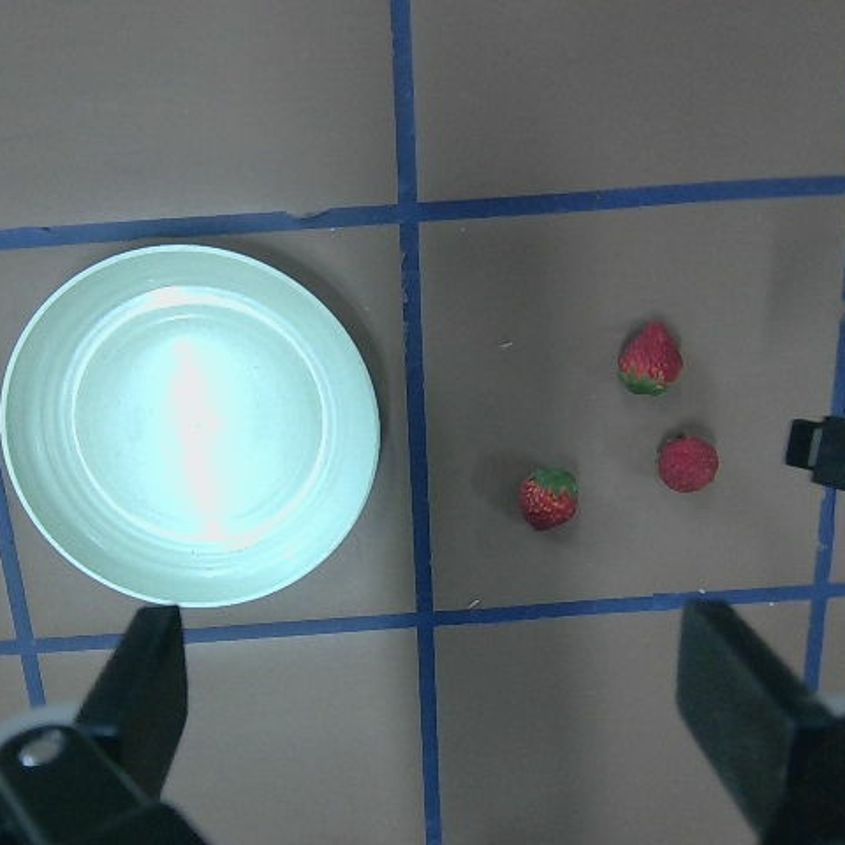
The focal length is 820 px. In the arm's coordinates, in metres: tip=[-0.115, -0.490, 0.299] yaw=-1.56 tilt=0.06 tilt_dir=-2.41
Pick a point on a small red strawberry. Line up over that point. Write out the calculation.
Small red strawberry: at (546, 492)
Going straight down, the gripper lands at: (382, 354)
Offset right in the picture ≈ 0.087 m
Offset up in the picture ≈ -0.074 m
Picture right, in the arm's axes = (cos(yaw), sin(yaw)) = (cos(-1.56), sin(-1.56)) = (0.011, -1.000)
Picture up, in the arm's axes = (-sin(yaw), cos(yaw)) = (1.000, 0.011)
Move = offset right × picture right + offset up × picture up = 0.087 × (0.011, -1.000) + (-0.074) × (1.000, 0.011) = (-0.073, -0.088) m
Goal = tip + move = (-0.115, -0.490) + (-0.073, -0.088) = (-0.188, -0.578) m
Distance to move = √((-0.073)² + (-0.088)²) = 0.114 m
Lined up before moving (within 0.02 m)? 0.114 ≥ 0.02, so no
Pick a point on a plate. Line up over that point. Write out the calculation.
Plate: at (191, 426)
Going straight down, the gripper lands at: (382, 354)
Offset right in the picture ≈ -0.105 m
Offset up in the picture ≈ -0.036 m
Picture right, in the arm's axes = (cos(yaw), sin(yaw)) = (cos(-1.56), sin(-1.56)) = (0.011, -1.000)
Picture up, in the arm's axes = (-sin(yaw), cos(yaw)) = (1.000, 0.011)
Move = offset right × picture right + offset up × picture up = -0.105 × (0.011, -1.000) + (-0.036) × (1.000, 0.011) = (-0.037, 0.105) m
Goal = tip + move = (-0.115, -0.490) + (-0.037, 0.105) = (-0.152, -0.385) m
Distance to move = √((-0.037)² + 0.105²) = 0.111 m
Lined up before moving (within 0.02 m)? 0.111 ≥ 0.02, so no
